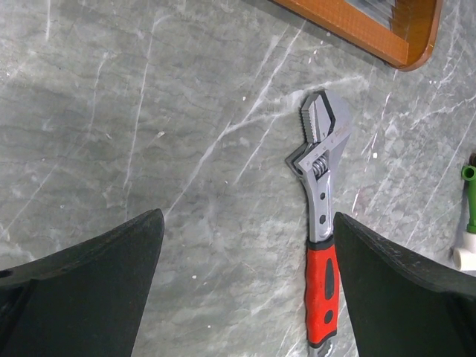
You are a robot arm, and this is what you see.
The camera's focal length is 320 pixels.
Operator: Lateral offset direction of the adjustable wrench seen at (325, 115) relative to the TCP: left or right?
Robot: Right
Operator: need to line the fingers up with the red handle seen at (323, 274), which way, left or right?
Robot: Right
Operator: How far in front of the tool tip does the red handle seen at (323, 274) sit along the approach axis, ignoring sideways offset?
Robot: Roughly 3.3 centimetres
